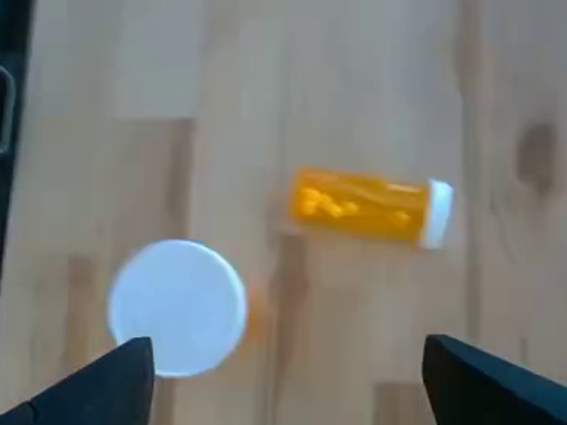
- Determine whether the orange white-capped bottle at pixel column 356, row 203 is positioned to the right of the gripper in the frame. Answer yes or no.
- Yes.
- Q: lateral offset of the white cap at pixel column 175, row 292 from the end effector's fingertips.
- Left 3.5 cm.
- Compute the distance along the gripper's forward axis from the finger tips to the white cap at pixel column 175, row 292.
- ~5.2 cm.
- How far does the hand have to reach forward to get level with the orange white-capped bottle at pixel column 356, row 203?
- ~11.5 cm.
